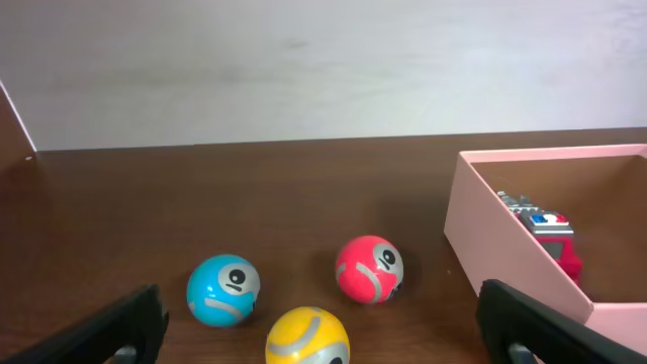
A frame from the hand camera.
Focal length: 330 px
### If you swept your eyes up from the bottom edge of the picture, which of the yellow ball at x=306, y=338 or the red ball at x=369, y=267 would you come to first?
the yellow ball

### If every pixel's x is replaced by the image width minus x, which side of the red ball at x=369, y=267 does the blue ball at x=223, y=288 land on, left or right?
right

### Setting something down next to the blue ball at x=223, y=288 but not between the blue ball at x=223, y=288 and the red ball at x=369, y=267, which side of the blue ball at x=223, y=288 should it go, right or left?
left

